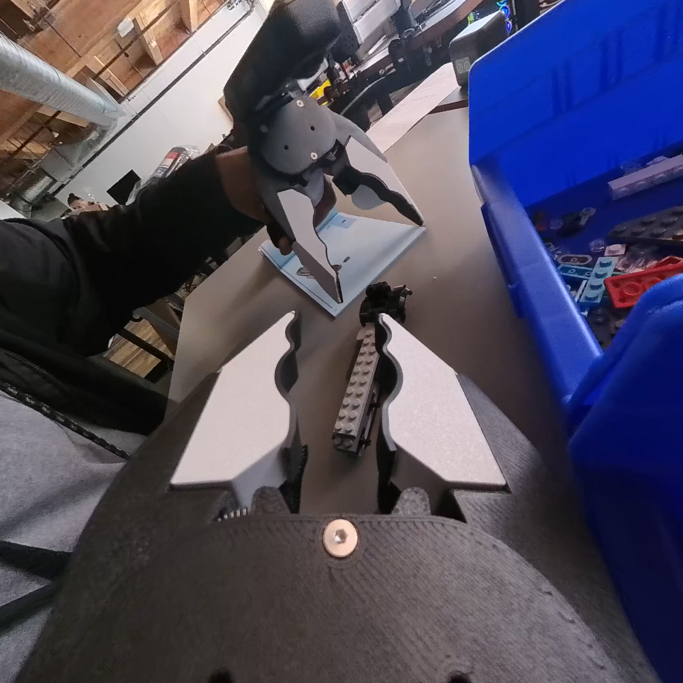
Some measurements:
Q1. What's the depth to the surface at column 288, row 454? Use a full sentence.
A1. The camera is separated from the surface at column 288, row 454 by 7.1 centimeters.

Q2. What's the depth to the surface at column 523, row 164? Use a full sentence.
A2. The camera is separated from the surface at column 523, row 164 by 20.5 centimeters.

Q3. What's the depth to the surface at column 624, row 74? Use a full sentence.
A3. The camera is separated from the surface at column 624, row 74 by 16.6 centimeters.

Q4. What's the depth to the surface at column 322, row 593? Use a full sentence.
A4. The camera is separated from the surface at column 322, row 593 by 4.4 centimeters.

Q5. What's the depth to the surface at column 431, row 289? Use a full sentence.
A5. The camera is separated from the surface at column 431, row 289 by 23.0 centimeters.

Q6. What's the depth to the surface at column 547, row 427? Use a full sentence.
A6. The camera is separated from the surface at column 547, row 427 by 13.3 centimeters.

